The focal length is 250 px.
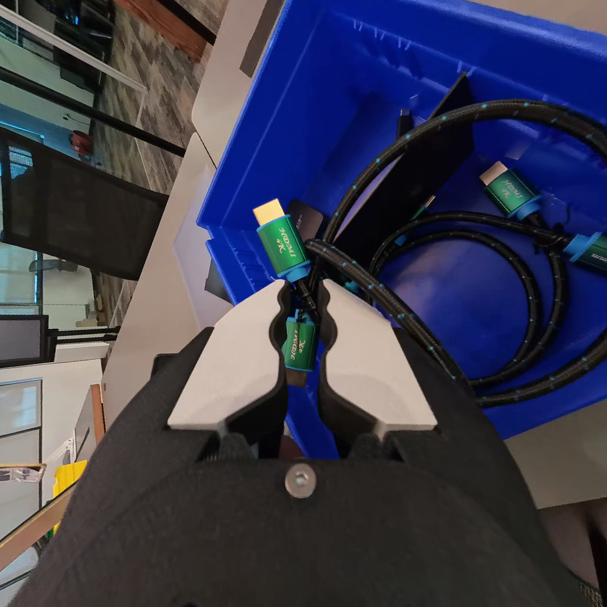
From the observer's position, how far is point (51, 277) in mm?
4508

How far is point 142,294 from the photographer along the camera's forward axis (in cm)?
78.3

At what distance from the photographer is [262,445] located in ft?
0.434

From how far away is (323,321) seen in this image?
104 millimetres

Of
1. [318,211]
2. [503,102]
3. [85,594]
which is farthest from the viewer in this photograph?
[318,211]

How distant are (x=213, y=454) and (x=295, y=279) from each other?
84 mm

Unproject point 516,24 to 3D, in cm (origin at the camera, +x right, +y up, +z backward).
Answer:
(7.8, 10.2, -9.3)

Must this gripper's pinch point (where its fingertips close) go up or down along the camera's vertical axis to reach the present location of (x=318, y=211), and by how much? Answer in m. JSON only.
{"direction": "up", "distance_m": 0.088}

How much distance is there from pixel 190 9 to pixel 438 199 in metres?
3.421

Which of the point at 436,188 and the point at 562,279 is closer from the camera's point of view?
the point at 562,279

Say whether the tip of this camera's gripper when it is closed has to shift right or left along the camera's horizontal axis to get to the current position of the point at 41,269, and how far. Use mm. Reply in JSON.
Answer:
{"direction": "left", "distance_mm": 4561}

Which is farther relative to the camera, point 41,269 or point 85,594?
point 41,269

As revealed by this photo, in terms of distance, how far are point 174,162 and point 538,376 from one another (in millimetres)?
2999

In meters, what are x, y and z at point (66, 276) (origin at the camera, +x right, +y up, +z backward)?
(-4.336, 0.489, -4.660)

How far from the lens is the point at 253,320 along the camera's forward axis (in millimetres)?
97

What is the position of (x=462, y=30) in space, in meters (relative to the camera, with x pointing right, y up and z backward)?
(0.070, 0.120, -0.112)

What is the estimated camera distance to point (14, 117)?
4097 millimetres

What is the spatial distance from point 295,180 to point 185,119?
270.2 centimetres

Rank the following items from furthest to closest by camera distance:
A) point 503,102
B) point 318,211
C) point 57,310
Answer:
point 57,310, point 318,211, point 503,102

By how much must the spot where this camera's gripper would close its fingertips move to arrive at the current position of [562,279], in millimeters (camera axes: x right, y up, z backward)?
(149, 3, -4)

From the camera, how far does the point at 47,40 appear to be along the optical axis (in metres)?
2.459

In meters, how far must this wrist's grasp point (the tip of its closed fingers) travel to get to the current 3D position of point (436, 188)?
0.138

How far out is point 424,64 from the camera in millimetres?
151

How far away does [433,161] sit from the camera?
0.550ft

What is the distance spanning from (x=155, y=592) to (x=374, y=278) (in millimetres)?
96

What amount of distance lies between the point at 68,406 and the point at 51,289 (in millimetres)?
2076

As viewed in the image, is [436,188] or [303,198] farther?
[303,198]
